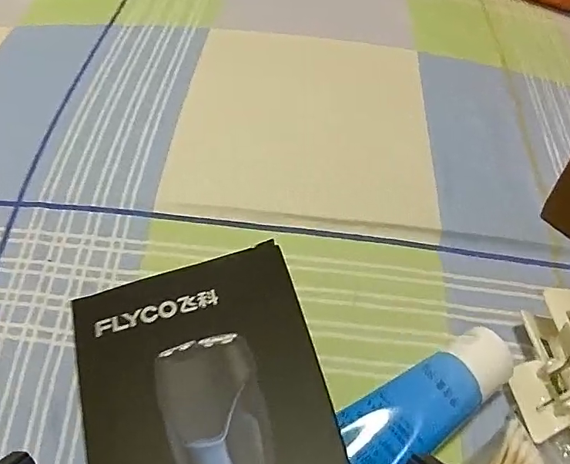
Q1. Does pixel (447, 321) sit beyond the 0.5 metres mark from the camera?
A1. no

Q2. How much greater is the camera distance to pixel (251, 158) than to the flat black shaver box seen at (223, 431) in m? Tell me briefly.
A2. Roughly 0.147 metres farther from the camera.

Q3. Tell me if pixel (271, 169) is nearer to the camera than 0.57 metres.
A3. yes

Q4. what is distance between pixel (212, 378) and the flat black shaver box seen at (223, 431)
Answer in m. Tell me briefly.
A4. Estimated: 0.018 metres.

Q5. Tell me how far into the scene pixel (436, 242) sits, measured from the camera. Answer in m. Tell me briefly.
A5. I'd say 0.288 metres.

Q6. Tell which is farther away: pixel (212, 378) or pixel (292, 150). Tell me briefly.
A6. That's pixel (292, 150).

